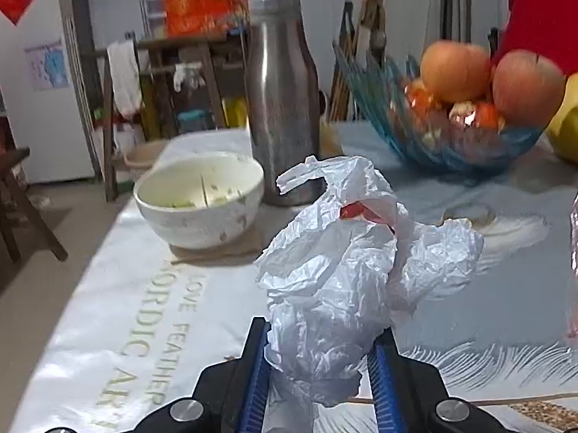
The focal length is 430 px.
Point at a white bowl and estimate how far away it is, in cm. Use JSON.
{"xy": [170, 194], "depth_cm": 38.8}
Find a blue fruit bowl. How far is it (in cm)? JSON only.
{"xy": [434, 144], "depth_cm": 44.0}
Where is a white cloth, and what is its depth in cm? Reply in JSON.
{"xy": [119, 52], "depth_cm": 166.6}
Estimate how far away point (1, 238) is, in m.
1.626
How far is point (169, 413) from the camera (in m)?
0.075
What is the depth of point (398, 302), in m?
0.117
